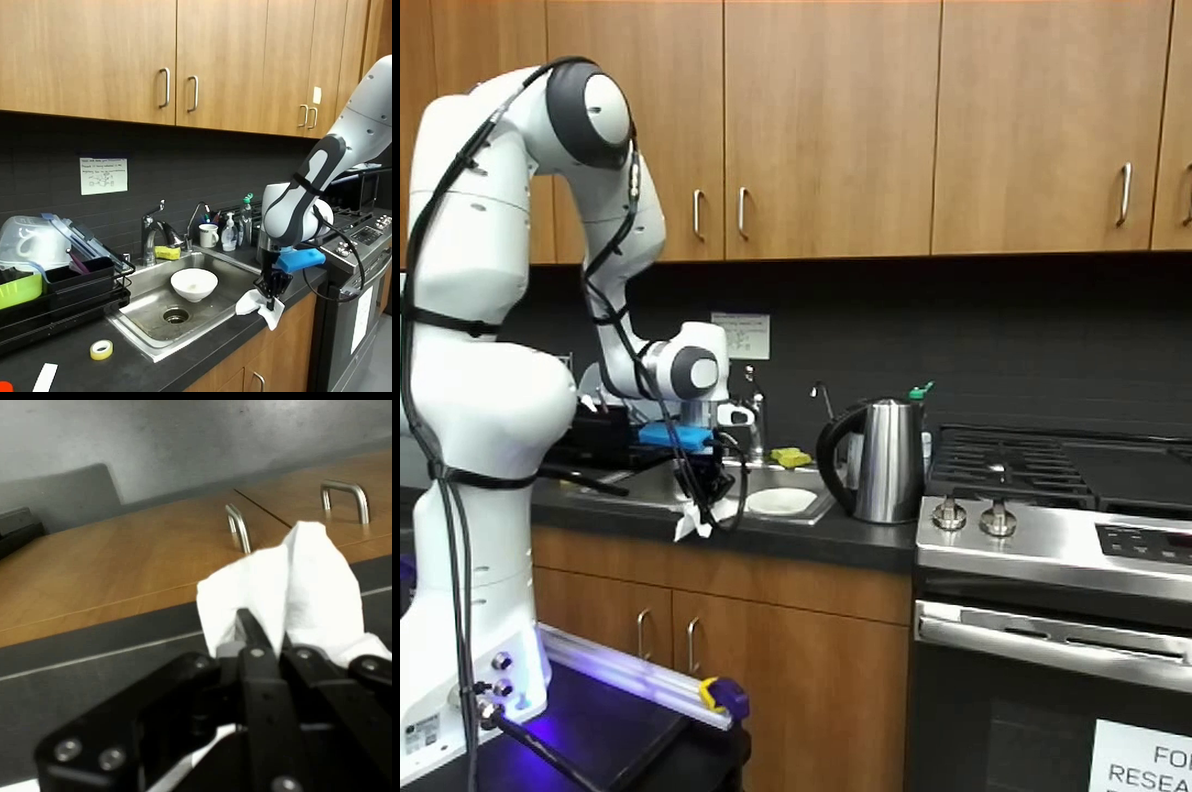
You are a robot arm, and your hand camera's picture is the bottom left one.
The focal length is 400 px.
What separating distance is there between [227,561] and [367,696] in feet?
0.88

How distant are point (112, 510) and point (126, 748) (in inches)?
37.30

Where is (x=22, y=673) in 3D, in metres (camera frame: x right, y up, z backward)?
(-0.078, -0.035, -0.178)

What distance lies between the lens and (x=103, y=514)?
0.98 m

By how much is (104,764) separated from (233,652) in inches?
2.63

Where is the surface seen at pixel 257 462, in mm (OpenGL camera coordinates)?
(148, 320, -962)

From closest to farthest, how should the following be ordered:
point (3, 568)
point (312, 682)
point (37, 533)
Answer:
point (312, 682), point (3, 568), point (37, 533)

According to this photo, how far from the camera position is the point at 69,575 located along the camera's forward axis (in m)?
0.46

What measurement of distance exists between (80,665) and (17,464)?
36.11 inches

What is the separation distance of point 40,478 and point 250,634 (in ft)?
3.10

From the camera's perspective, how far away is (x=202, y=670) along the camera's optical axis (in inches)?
4.55

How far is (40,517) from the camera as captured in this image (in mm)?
981

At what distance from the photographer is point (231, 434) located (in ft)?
3.08

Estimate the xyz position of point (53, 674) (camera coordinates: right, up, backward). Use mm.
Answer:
(-64, -35, -178)

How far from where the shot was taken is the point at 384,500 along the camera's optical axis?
1.410 feet

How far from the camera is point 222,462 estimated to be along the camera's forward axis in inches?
37.71

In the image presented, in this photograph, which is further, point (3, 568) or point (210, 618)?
point (3, 568)

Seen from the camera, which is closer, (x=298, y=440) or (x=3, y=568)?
(x=3, y=568)

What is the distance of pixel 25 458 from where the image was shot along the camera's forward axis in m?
0.94

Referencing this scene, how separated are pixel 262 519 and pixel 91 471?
61.1 centimetres

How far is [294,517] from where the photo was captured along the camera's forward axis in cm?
45.7

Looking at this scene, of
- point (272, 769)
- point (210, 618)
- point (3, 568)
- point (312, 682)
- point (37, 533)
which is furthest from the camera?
point (37, 533)
